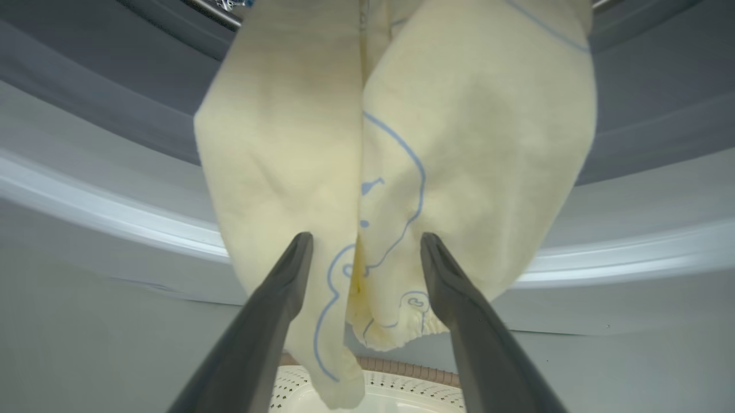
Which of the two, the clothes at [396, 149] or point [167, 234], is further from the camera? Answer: point [167, 234]
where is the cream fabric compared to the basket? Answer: the cream fabric is hanging above the basket.
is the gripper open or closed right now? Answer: it's open
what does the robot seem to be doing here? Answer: it seems to be moving laundry between a washing machine and a basket.
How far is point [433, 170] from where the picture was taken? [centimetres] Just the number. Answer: 10.0
